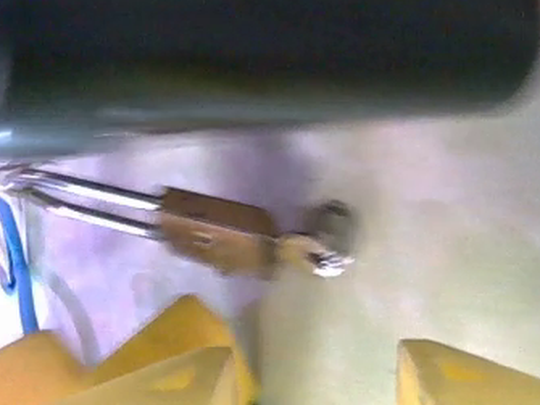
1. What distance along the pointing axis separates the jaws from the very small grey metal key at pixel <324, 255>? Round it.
Roughly 2 in.
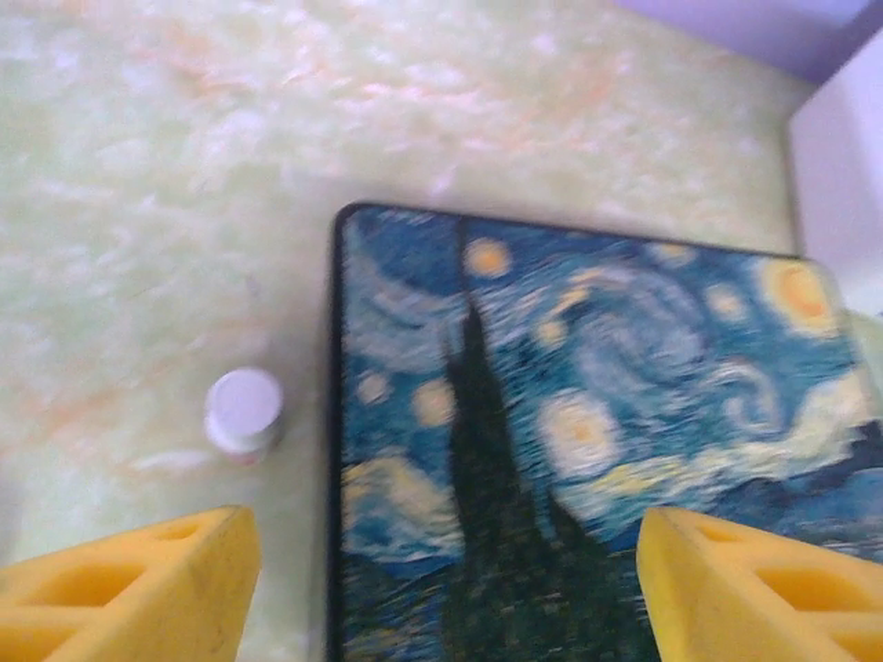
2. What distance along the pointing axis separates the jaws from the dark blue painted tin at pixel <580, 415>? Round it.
Roughly 3 in.
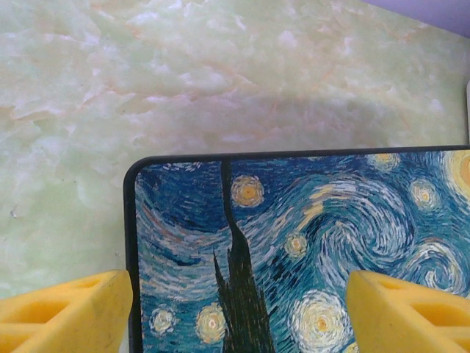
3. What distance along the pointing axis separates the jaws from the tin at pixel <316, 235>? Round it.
Roughly 2 in.
